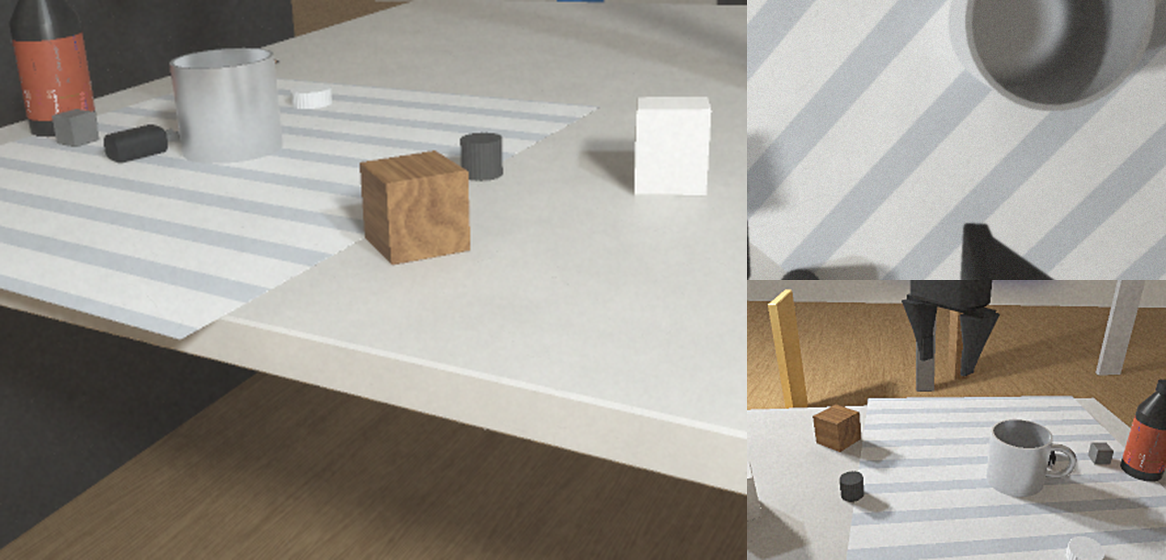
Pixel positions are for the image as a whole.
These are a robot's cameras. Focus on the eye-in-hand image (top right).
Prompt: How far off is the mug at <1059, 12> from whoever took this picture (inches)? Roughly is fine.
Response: 11 inches

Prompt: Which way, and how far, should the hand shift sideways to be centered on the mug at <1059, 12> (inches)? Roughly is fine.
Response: 4 inches to the right

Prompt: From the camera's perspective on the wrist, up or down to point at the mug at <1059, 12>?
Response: Up

